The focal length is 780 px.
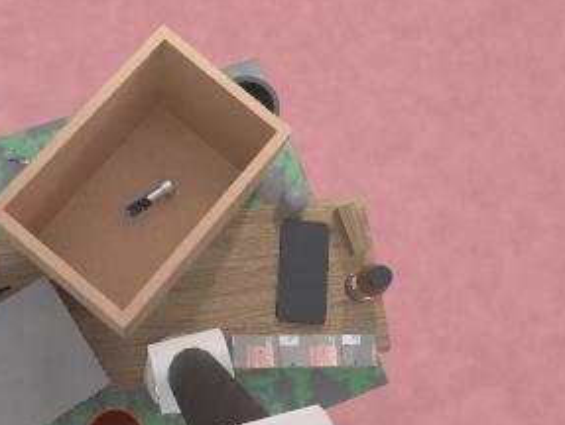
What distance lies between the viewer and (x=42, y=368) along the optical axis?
960mm

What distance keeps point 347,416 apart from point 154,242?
953mm

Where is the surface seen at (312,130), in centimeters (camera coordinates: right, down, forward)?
(7.3, -20.9, 199.5)

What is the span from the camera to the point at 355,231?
3.596 ft

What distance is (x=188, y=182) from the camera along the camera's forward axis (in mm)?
1099

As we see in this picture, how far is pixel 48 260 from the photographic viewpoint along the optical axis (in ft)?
2.713

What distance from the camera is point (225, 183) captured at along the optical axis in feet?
3.636

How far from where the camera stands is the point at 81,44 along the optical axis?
1933 mm

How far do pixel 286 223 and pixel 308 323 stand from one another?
0.144m

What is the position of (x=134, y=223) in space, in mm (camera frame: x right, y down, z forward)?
(-206, 15, 1071)

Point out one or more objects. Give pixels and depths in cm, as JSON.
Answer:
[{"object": "phone", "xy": [302, 272], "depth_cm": 109.5}, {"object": "bottle", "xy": [367, 282], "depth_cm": 102.6}, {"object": "box", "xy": [14, 368], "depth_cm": 95.4}]

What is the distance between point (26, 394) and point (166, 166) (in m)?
0.363

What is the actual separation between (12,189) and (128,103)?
205 millimetres

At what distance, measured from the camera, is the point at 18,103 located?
73.61 inches

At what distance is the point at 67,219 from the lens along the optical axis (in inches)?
41.55
